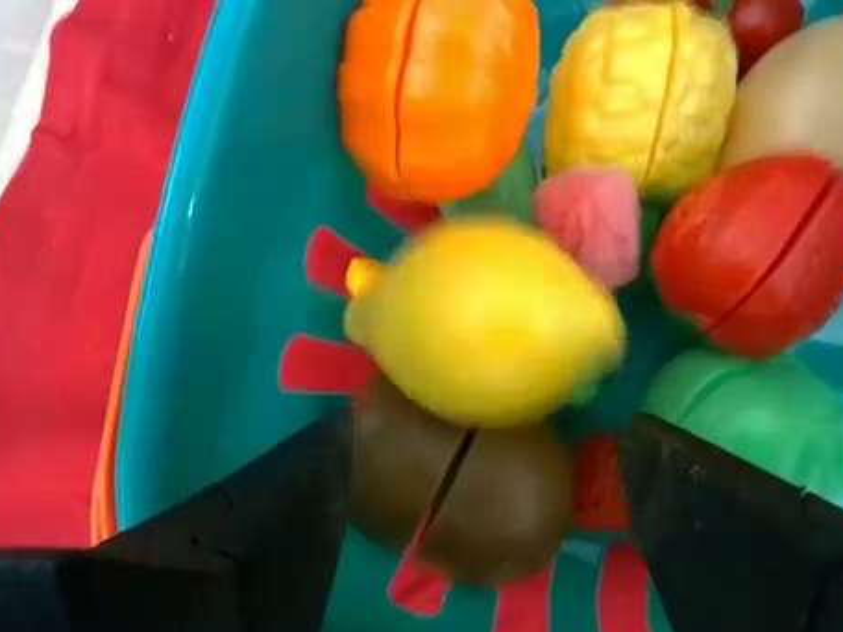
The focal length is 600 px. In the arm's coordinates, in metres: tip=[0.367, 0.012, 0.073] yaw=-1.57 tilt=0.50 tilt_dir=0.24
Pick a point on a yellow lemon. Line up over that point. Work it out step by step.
Yellow lemon: pixel (479, 324)
Where the gripper would land: (492, 439)
Error right in the image: about -0.001 m
Error up in the image: about 0.024 m
Image right, in the arm's axes = (cos(yaw), sin(yaw)) = (cos(-1.57), sin(-1.57)) = (0.001, -1.000)
Image up, in the arm's axes = (-sin(yaw), cos(yaw)) = (1.000, 0.001)
Move = error right * image right + error up * image up = -0.001 * (0.001, -1.000) + 0.024 * (1.000, 0.001) = (0.024, 0.001) m
New position = tip + move = (0.367, 0.012) + (0.024, 0.001) = (0.391, 0.013) m
Distance to move = sqrt(0.024^2 + 0.001^2) = 0.024 m
Already lined up (within 0.02 m)? 0.024 >= 0.02, so no
